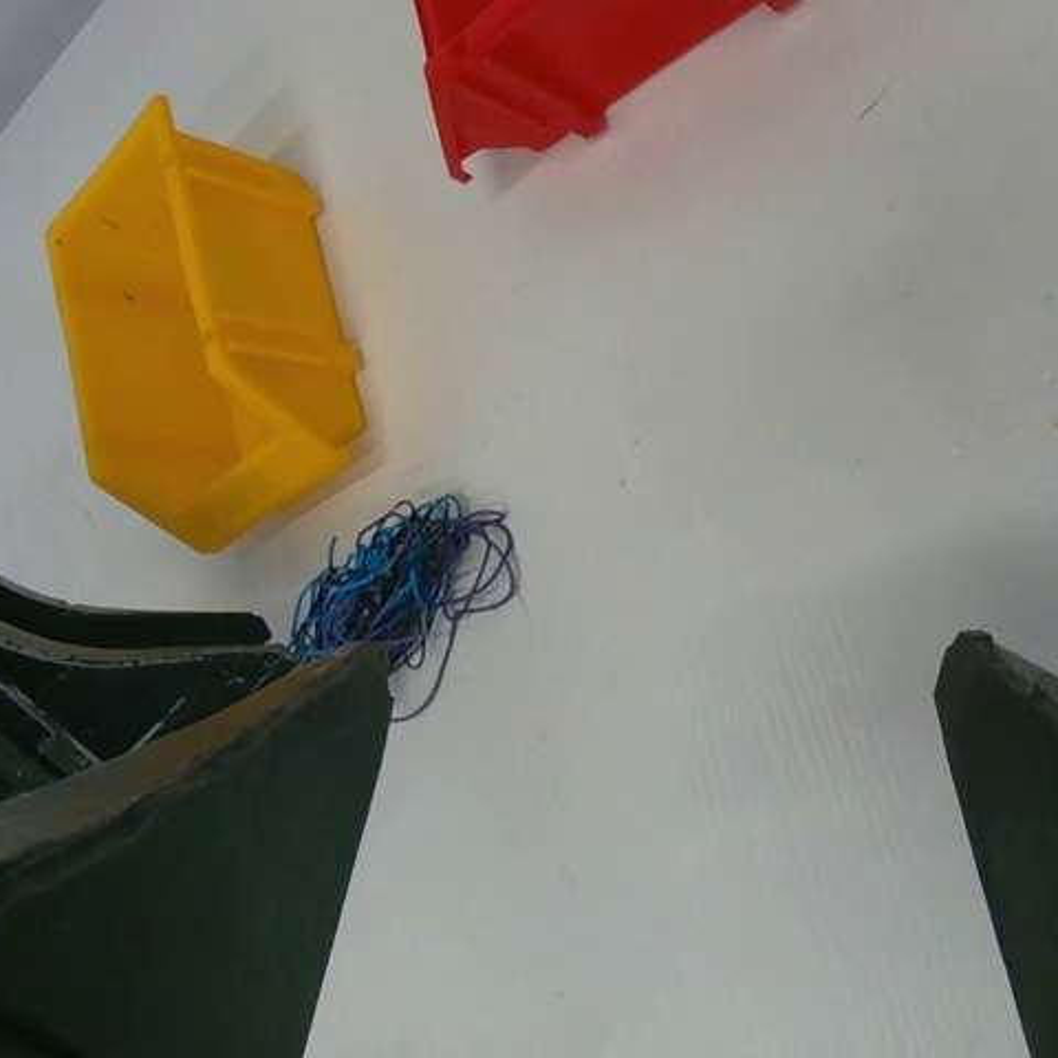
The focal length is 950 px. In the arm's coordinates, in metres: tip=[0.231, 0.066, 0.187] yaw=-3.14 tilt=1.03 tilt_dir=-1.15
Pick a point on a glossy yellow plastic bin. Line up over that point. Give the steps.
Glossy yellow plastic bin: at (212, 353)
Going straight down, the gripper lands at: (991, 601)
Offset right in the picture: about -0.298 m
Offset up in the picture: about 0.098 m
Picture right, in the arm's axes = (cos(yaw), sin(yaw)) = (cos(-3.14), sin(-3.14)) = (-1.000, -0.002)
Picture up, in the arm's axes = (-sin(yaw), cos(yaw)) = (0.002, -1.000)
Move = offset right * picture right + offset up * picture up = -0.298 * (-1.000, -0.002) + 0.098 * (0.002, -1.000) = (0.298, -0.097) m
Goal = tip + move = (0.231, 0.066) + (0.298, -0.097) = (0.529, -0.031) m
Length of the move = sqrt(0.298^2 + (-0.097)^2) = 0.313 m
Already lined up (within 0.02 m)? 0.313 >= 0.02, so no
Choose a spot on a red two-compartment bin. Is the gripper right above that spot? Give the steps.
Red two-compartment bin: at (536, 60)
Going straight down, the gripper lands at: (991, 601)
Offset right in the picture: about -0.140 m
Offset up in the picture: about 0.187 m
Picture right, in the arm's axes = (cos(yaw), sin(yaw)) = (cos(-3.14), sin(-3.14)) = (-1.000, -0.002)
Picture up, in the arm's axes = (-sin(yaw), cos(yaw)) = (0.002, -1.000)
Move = offset right * picture right + offset up * picture up = -0.140 * (-1.000, -0.002) + 0.187 * (0.002, -1.000) = (0.140, -0.187) m
Goal = tip + move = (0.231, 0.066) + (0.140, -0.187) = (0.371, -0.121) m
Length of the move = sqrt(0.140^2 + (-0.187)^2) = 0.234 m
Lined up (within 0.02 m)? 0.234 >= 0.02, so no
